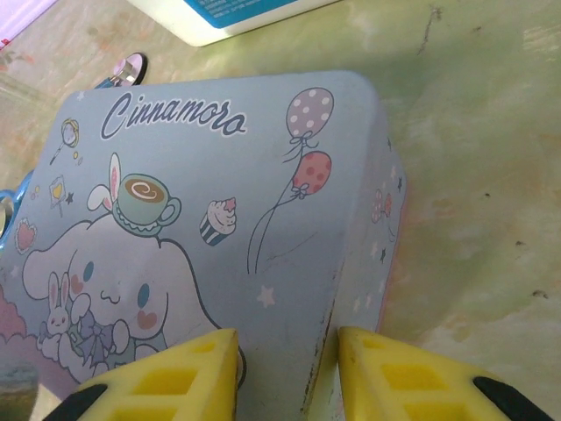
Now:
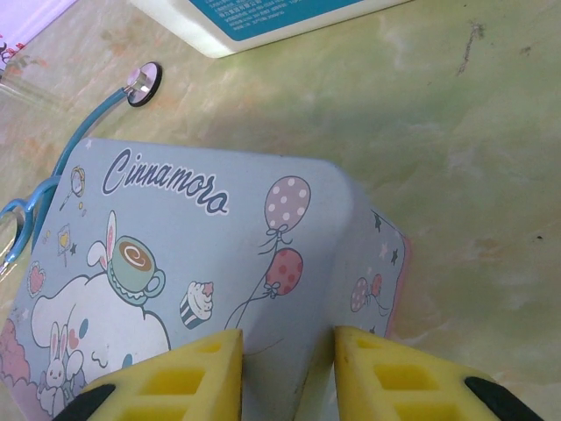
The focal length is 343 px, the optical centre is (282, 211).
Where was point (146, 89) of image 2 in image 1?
[132, 78]
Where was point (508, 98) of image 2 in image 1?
[462, 73]
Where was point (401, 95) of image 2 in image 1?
[369, 74]
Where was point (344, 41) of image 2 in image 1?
[317, 27]
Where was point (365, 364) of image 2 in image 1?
on the gripper
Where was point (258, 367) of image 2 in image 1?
moved
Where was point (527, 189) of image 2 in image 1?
[477, 153]
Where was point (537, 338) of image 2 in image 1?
[484, 283]
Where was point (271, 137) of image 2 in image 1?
hidden
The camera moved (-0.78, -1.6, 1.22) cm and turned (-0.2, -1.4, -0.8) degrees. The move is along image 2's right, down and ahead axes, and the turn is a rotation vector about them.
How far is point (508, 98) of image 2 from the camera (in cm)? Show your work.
Same point in image 1: (462, 73)
Lens distortion: small
Without the rotation = (462, 73) rotated by (0.2, 1.4, 0.8) degrees = (475, 72)
Parallax in x = 475 − 508 = -33 px
Pixels from centre = 475 − 282 = 193 px
Depth = (focal length × move right − pixels from centre × move ahead) ÷ parallax = (343 × (-0.78) − 193 × 1.22) ÷ (-33) = (-267.54 − 235.46) ÷ (-33) = -503 ÷ (-33) = 15.2 cm
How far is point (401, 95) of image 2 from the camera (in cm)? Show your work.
Same point in image 1: (369, 74)
Lens distortion: small
Without the rotation = (369, 74) rotated by (0.2, 1.4, 0.8) degrees = (380, 73)
Parallax in y = 73 − 95 = -22 px
Pixels from centre = 73 − 211 = -138 px
Depth = (focal length × move down − pixels from centre × move ahead) ÷ parallax = (343 × (-1.6) − (-138) × 1.22) ÷ (-22) = (-548.8 − (-168.36)) ÷ (-22) = -380.44 ÷ (-22) = 17.3 cm
